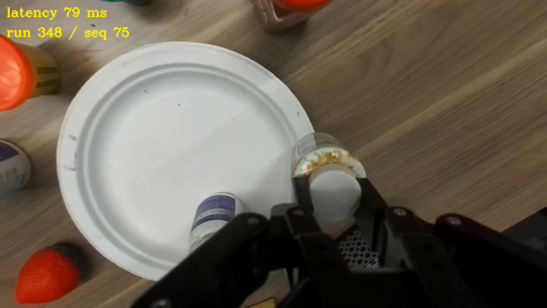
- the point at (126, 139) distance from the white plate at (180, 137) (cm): 4.4
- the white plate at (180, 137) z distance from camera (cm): 27.4
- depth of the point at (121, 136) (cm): 26.3
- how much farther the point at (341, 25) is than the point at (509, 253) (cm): 16.6
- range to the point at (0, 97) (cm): 20.4
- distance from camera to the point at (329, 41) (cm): 27.0
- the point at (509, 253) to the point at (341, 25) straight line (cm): 22.0
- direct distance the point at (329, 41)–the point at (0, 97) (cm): 24.2
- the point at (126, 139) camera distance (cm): 26.6
